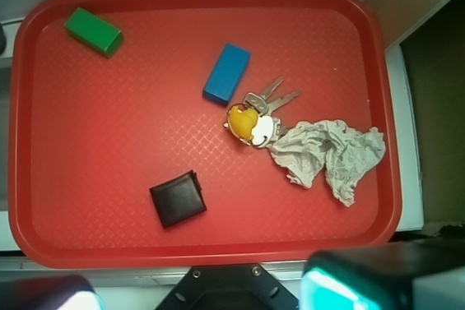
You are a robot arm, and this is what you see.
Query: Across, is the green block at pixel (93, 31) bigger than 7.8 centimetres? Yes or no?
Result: No
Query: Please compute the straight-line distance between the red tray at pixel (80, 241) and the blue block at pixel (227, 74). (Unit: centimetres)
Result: ~23 centimetres
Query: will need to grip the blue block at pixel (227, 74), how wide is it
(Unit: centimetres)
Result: ~3 centimetres
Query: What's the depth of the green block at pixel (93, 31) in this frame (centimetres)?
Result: ~28 centimetres
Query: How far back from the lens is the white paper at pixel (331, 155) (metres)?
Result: ~0.27 metres
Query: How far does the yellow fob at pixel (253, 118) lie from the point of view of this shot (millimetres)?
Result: ~269 millimetres
